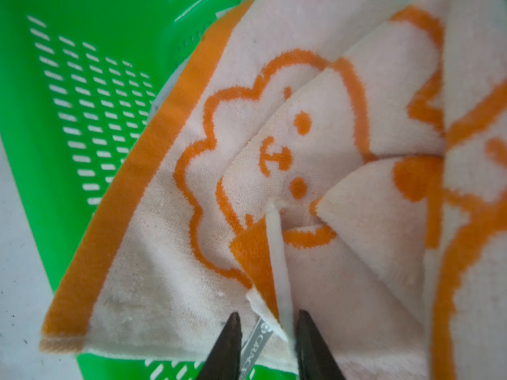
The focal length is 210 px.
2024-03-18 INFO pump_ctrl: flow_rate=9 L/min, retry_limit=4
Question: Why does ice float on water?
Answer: Ice floats because water expands as it freezes, making ice less dense than liquid water.

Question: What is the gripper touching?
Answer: Apparently a fold of the cloth

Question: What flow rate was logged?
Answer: The logged flow rate was 9 L/min.

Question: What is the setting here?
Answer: A green plastic basket on a pale surface

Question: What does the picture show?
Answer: A white and orange towel with a cartoon animal design lies in a bright green plastic basket, with dark gripper tips at the bottom edge.

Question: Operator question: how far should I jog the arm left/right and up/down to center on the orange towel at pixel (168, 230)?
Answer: Go 2.1 inches left and 0.9 inches up.

